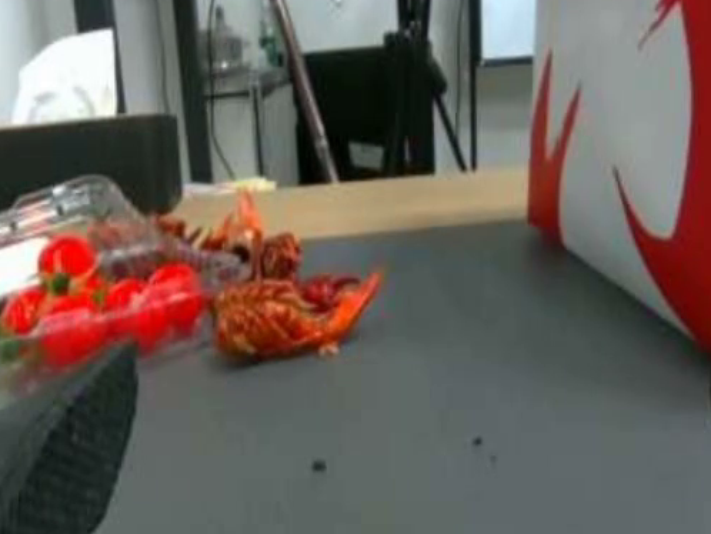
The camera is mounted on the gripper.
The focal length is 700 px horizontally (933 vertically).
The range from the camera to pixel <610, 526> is 0.212 m.
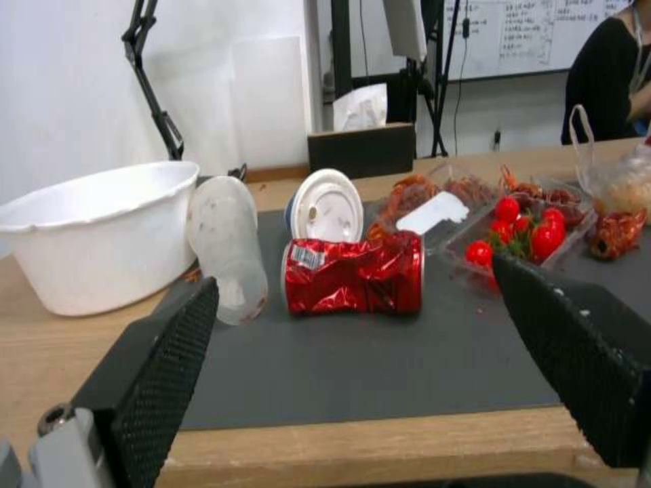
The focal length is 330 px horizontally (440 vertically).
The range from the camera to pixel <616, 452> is 0.071 m.
